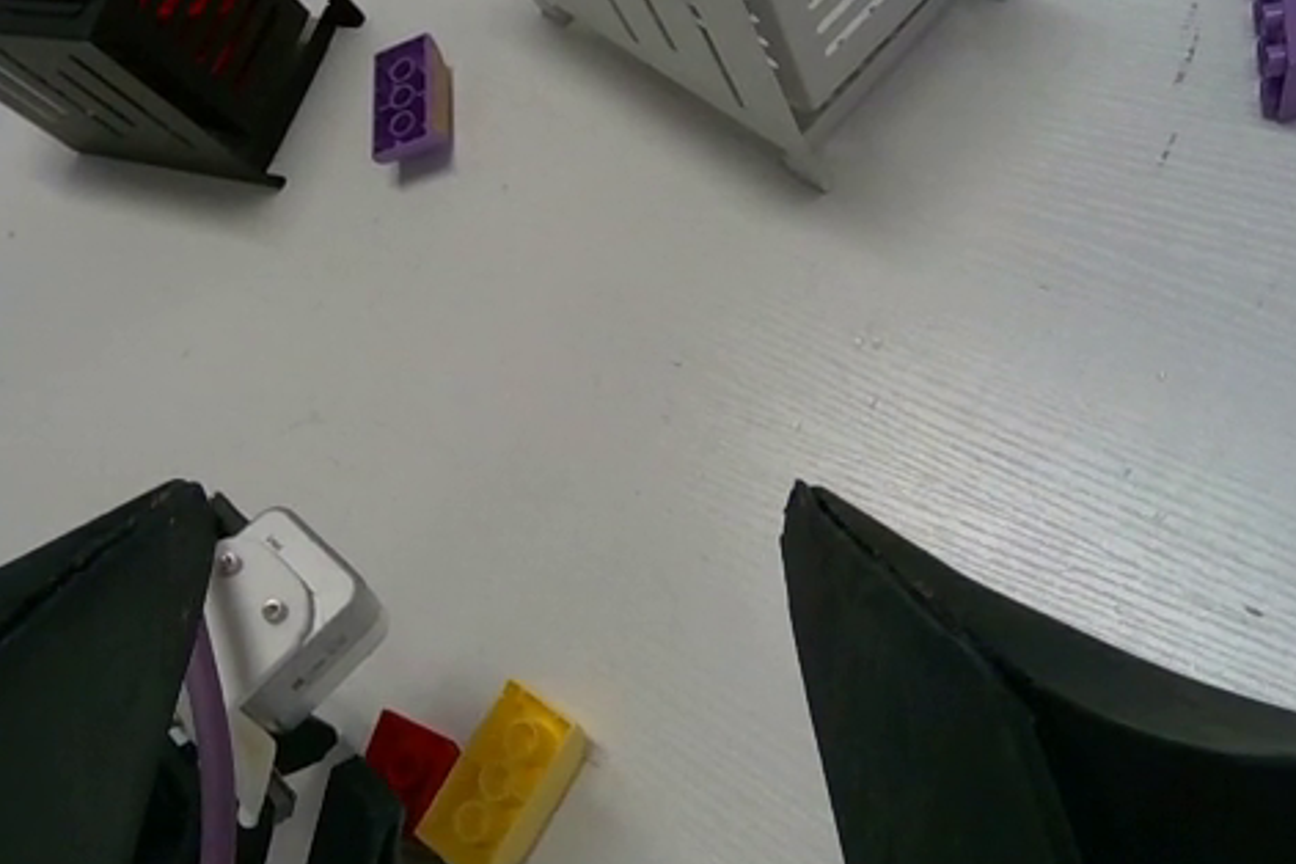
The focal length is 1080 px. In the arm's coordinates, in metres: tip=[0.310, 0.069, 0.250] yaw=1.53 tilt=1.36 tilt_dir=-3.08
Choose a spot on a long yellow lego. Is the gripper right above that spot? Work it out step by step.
Long yellow lego: at (507, 782)
Going straight down, the gripper lands at: (850, 736)
Gap right in the picture ≈ -0.112 m
Gap up in the picture ≈ -0.012 m
Picture right, in the arm's axes = (cos(yaw), sin(yaw)) = (cos(1.53), sin(1.53)) = (0.041, 0.999)
Picture up, in the arm's axes = (-sin(yaw), cos(yaw)) = (-0.999, 0.041)
Move = gap right · picture right + gap up · picture up = -0.112 · (0.041, 0.999) + (-0.012) · (-0.999, 0.041) = (0.007, -0.112) m
New position = tip + move = (0.310, 0.069) + (0.007, -0.112) = (0.317, -0.043) m
Distance to move = √(0.007² + (-0.112)²) = 0.112 m
Lined up (within 0.02 m)? 0.112 ≥ 0.02, so no
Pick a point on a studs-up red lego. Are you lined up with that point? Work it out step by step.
Studs-up red lego: at (411, 755)
Going straight down, the gripper lands at: (850, 736)
Gap right in the picture ≈ -0.150 m
Gap up in the picture ≈ -0.001 m
Picture right, in the arm's axes = (cos(yaw), sin(yaw)) = (cos(1.53), sin(1.53)) = (0.041, 0.999)
Picture up, in the arm's axes = (-sin(yaw), cos(yaw)) = (-0.999, 0.041)
Move = gap right · picture right + gap up · picture up = -0.150 · (0.041, 0.999) + (-0.001) · (-0.999, 0.041) = (-0.005, -0.150) m
New position = tip + move = (0.310, 0.069) + (-0.005, -0.150) = (0.305, -0.081) m
Distance to move = √((-0.005)² + (-0.150)²) = 0.150 m
Lined up (within 0.02 m)? 0.150 ≥ 0.02, so no
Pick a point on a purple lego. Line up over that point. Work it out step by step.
Purple lego: at (411, 122)
Going straight down, the gripper lands at: (850, 736)
Gap right in the picture ≈ -0.165 m
Gap up in the picture ≈ 0.283 m
Picture right, in the arm's axes = (cos(yaw), sin(yaw)) = (cos(1.53), sin(1.53)) = (0.041, 0.999)
Picture up, in the arm's axes = (-sin(yaw), cos(yaw)) = (-0.999, 0.041)
Move = gap right · picture right + gap up · picture up = -0.165 · (0.041, 0.999) + 0.283 · (-0.999, 0.041) = (-0.289, -0.153) m
New position = tip + move = (0.310, 0.069) + (-0.289, -0.153) = (0.021, -0.084) m
Distance to move = √((-0.289)² + (-0.153)²) = 0.327 m
Lined up already (within 0.02 m)? 0.327 ≥ 0.02, so no
